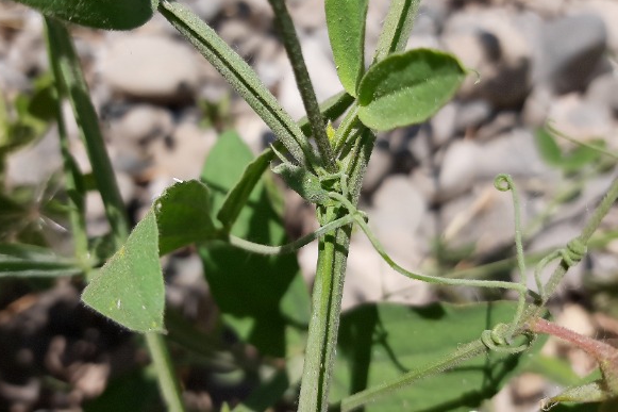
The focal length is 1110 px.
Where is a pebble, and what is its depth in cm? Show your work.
Position in the image: (150, 68)
Opposite edges: (97, 56), (200, 80)
Size in pixels = √((200 − 97)² + (80 − 56)²) = 106 px
Real size ≈ 2.7 cm
Depth = focal length × real size ÷ size in pixels = 1110 × 2.7 ÷ 106 = 28.3 cm
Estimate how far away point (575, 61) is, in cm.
28.9
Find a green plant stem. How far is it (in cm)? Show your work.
Position in the image: (86, 122)
Opposite edges: (46, 16), (124, 240)
Size in pixels = √((124 − 46)² + (240 − 16)²) = 237 px
Real size ≈ 3.6 cm
Depth = focal length × real size ÷ size in pixels = 1110 × 3.6 ÷ 237 = 16.9 cm
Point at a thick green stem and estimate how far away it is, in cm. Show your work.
Position in the image: (72, 179)
Opposite edges: (49, 51), (85, 273)
Size in pixels = √((85 − 49)² + (273 − 51)²) = 225 px
Real size ≈ 3.6 cm
Depth = focal length × real size ÷ size in pixels = 1110 × 3.6 ÷ 225 = 17.8 cm
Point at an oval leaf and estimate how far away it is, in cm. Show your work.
Position in the image: (132, 282)
Opposite edges: (122, 325), (150, 210)
Size in pixels = √((150 − 122)² + (325 − 210)²) = 118 px
Real size ≈ 1.4 cm
Depth = focal length × real size ÷ size in pixels = 1110 × 1.4 ÷ 118 = 13.2 cm
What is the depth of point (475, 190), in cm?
27.2
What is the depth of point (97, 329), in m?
0.233
